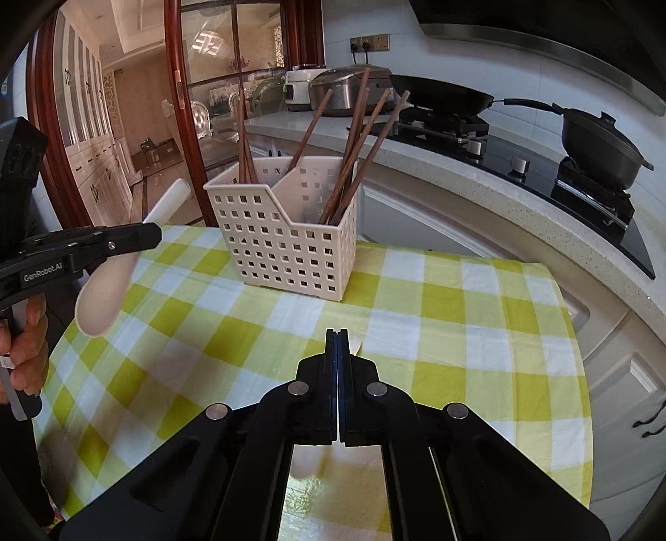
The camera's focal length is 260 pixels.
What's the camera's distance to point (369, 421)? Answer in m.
0.068 m
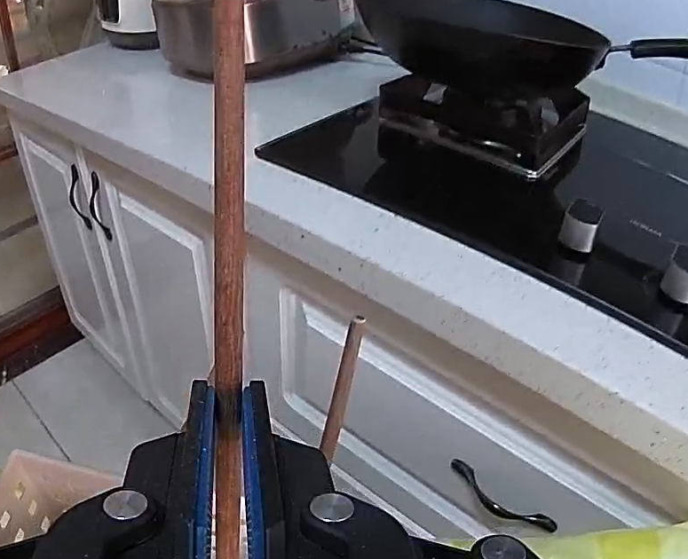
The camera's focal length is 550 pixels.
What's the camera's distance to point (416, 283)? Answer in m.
0.416 m
